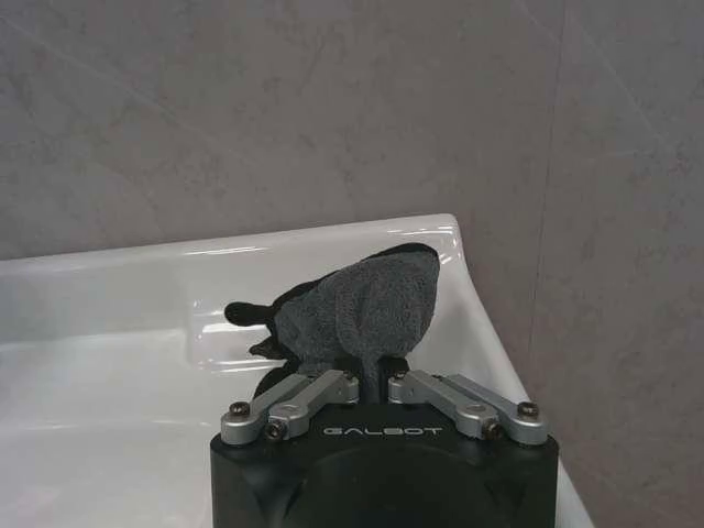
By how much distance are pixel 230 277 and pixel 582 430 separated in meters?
0.414

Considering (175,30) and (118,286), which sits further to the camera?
(118,286)

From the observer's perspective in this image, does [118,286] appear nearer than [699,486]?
Yes

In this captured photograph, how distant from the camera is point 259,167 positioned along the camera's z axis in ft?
1.052

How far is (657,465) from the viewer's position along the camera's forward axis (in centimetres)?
49.9

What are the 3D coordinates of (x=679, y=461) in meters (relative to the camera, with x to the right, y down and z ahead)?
(0.393, 0.226, 0.496)

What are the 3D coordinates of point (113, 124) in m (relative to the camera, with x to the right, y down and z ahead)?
(-0.165, -0.103, 0.303)

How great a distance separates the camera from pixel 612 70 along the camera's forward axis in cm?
29.2

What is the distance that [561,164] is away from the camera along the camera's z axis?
324mm

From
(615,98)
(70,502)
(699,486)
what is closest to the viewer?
(70,502)

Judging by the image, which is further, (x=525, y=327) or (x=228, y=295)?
(x=525, y=327)

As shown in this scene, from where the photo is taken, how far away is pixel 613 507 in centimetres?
53.5

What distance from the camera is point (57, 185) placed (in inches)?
12.72

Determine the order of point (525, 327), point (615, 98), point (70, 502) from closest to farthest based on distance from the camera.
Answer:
point (70, 502) → point (615, 98) → point (525, 327)

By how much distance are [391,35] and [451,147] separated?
8.8 cm

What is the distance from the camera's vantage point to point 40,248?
349 mm

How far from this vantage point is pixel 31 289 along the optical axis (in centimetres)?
33.9

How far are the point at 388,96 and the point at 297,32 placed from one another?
0.241 feet

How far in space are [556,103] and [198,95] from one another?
25.3cm

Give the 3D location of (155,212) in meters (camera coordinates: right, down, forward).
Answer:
(-0.149, -0.044, 0.335)

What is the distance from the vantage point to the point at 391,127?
30.8 cm

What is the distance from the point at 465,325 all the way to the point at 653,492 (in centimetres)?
46.4

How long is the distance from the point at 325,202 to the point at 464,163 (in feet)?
0.363
